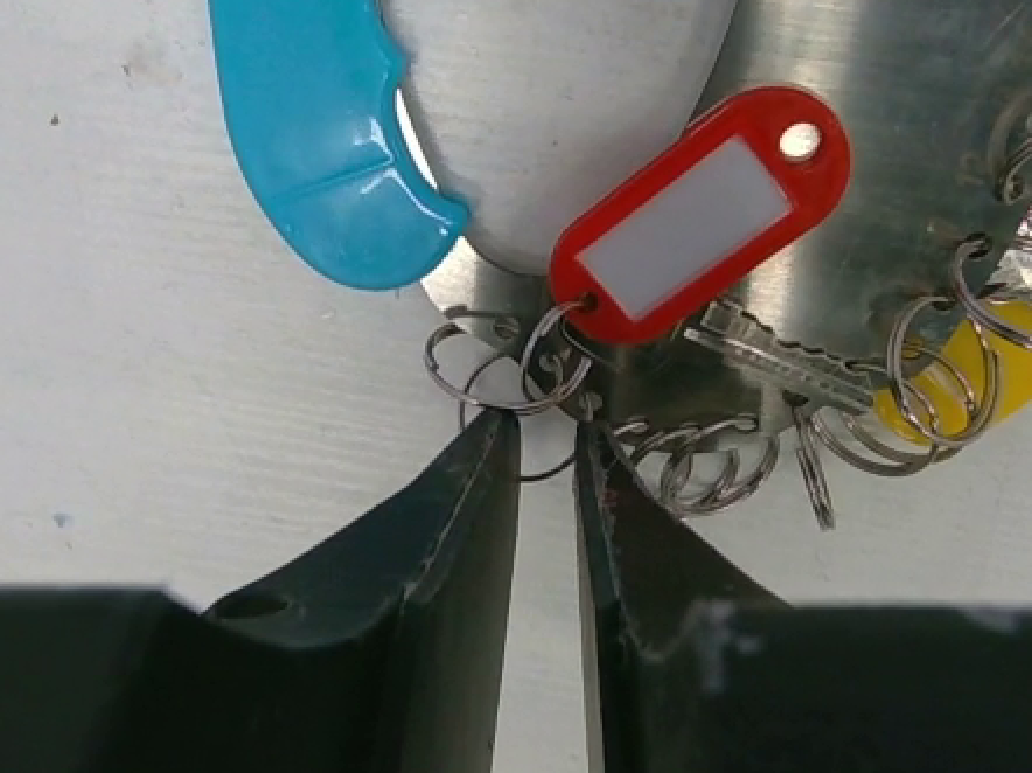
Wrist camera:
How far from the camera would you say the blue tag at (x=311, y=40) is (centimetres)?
13.1 cm.
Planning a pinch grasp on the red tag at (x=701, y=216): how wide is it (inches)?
roughly 0.8 in
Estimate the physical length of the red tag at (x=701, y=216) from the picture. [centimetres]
It's about 4.5 cm long.
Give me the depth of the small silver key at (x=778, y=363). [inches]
It's 5.7 in away.
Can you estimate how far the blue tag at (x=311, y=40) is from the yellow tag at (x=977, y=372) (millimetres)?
Estimated: 114 mm.
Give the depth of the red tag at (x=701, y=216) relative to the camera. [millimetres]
The red tag at (x=701, y=216) sits about 128 mm away.
